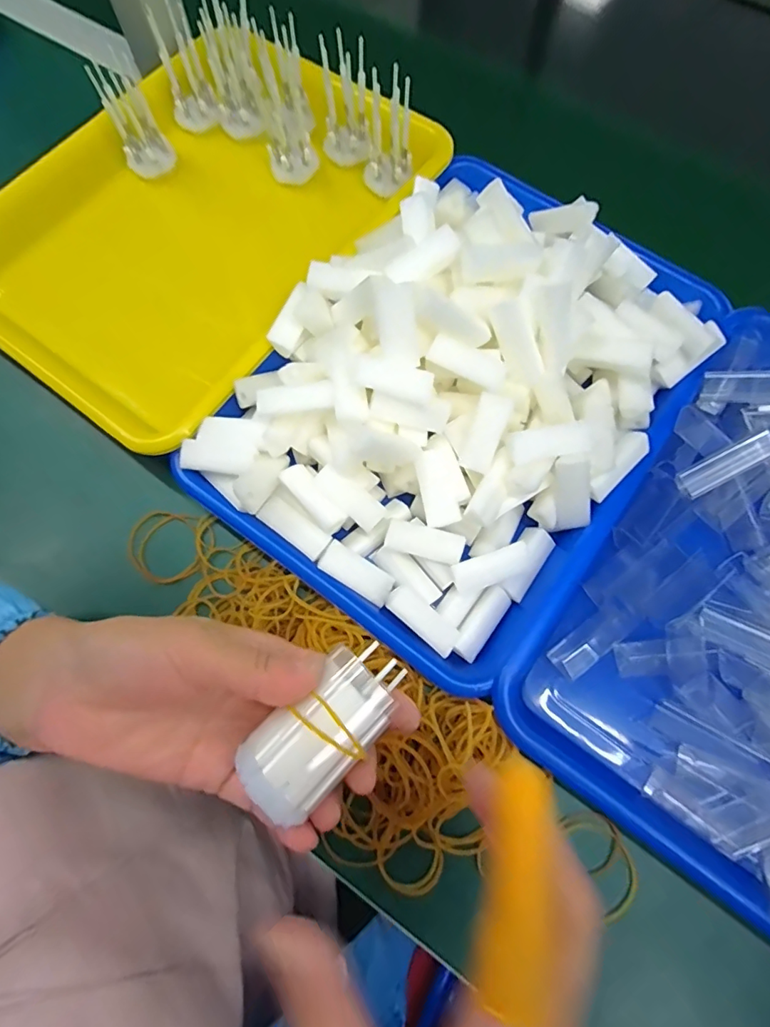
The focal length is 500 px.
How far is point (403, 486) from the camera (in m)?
0.268
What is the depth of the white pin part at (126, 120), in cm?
38.6
